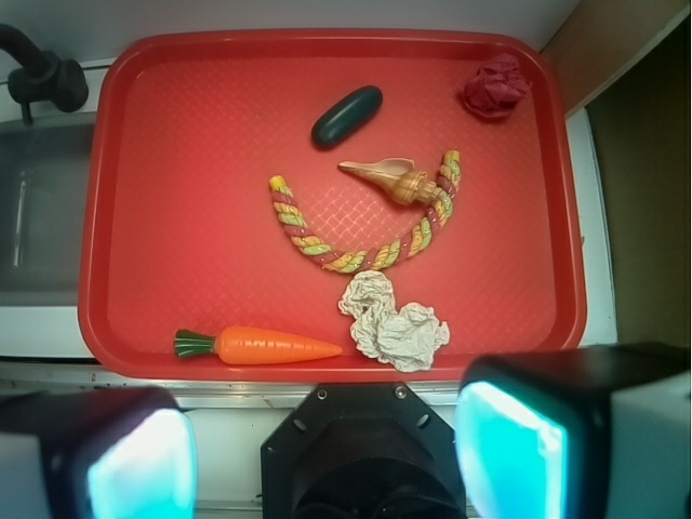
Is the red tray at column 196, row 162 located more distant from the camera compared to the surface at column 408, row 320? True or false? True
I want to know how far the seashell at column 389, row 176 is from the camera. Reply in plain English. It's roughly 28.8 centimeters from the lens.
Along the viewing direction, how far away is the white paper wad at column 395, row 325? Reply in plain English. 26.1 centimeters.
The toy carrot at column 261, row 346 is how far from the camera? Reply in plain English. Roughly 26.9 centimeters.
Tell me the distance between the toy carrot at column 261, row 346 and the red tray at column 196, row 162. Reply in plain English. roughly 16.9 centimeters
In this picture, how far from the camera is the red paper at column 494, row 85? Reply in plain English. Its depth is about 28.3 centimeters.
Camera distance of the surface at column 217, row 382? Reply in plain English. It's 28.2 centimeters away.
